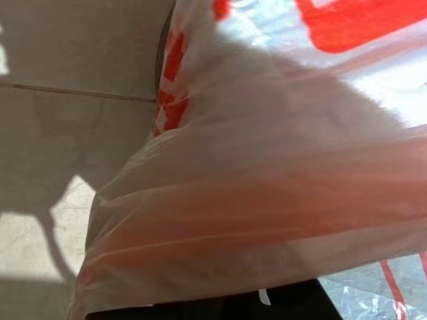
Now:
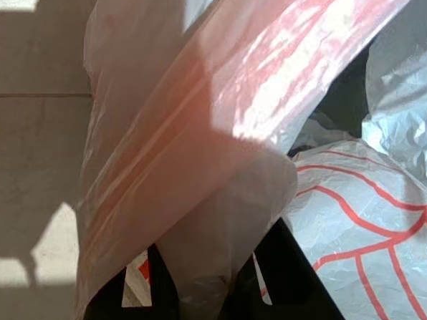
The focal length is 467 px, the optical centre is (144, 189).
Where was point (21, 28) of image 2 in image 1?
[90, 25]
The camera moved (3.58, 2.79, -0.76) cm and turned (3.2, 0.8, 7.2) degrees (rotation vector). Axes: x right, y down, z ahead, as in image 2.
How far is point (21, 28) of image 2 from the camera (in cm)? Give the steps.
Same point in image 1: (90, 25)
Lens distortion: small
With the camera's turn undone = (90, 25) rotated by (-3.2, -0.8, -7.2) degrees = (66, 62)
Parallax in x = 66 - 21 = 45 px
Pixels from centre = 66 - 144 = -78 px
Depth = (focal length × move right - pixels from centre × move ahead) / parallax = (467 × 3.58 - (-78) × (-0.76)) / 45 = (1671.86 - 59.28) / 45 = 1612.58 / 45 = 35.8 cm
